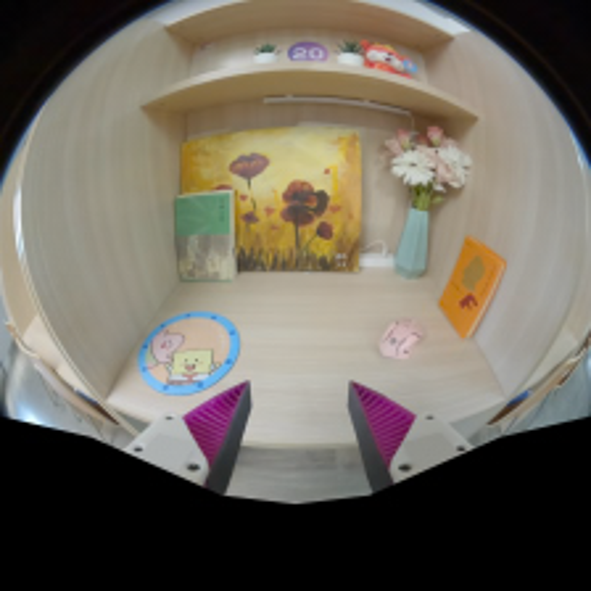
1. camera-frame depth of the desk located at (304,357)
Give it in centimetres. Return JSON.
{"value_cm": 38.9}
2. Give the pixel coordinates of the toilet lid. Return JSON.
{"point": null}
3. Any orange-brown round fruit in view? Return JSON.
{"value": false}
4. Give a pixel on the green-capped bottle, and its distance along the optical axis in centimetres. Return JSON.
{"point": null, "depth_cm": null}
